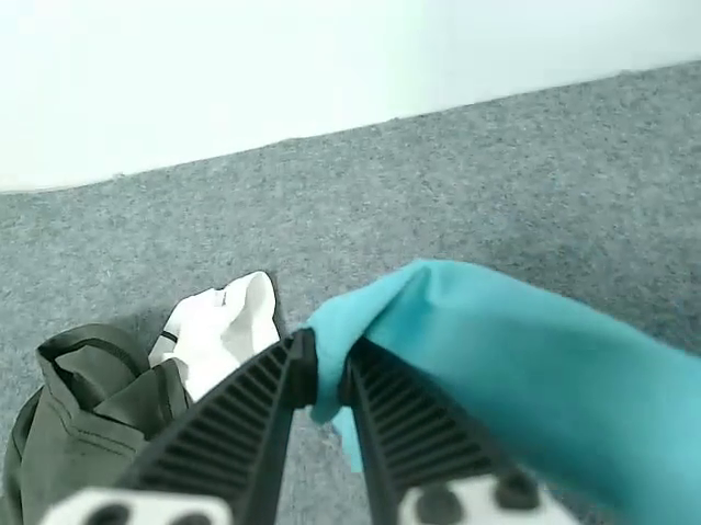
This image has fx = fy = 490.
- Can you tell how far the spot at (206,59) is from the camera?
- 0.414 m.
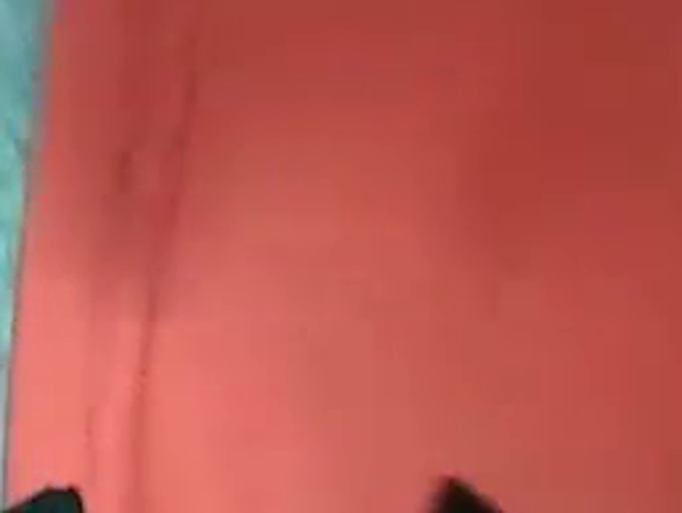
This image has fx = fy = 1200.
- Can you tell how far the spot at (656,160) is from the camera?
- 0.168 m.
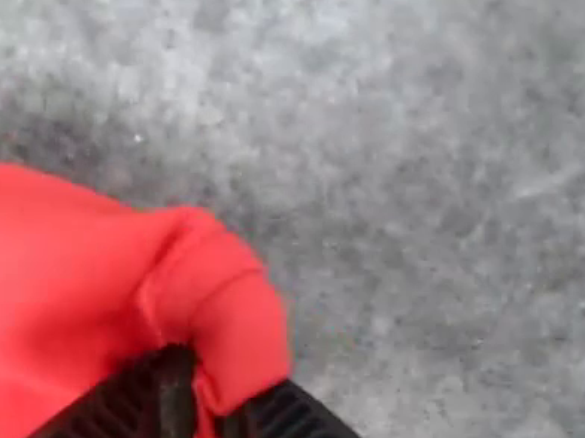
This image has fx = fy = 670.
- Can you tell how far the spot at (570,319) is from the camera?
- 0.128 m.
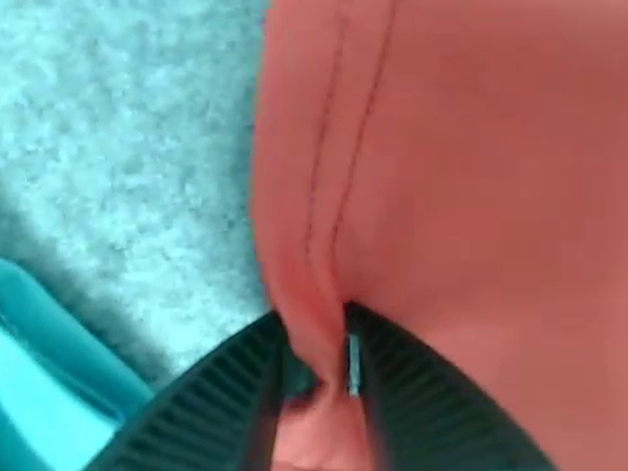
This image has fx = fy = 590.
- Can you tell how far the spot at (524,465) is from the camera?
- 0.081 m.
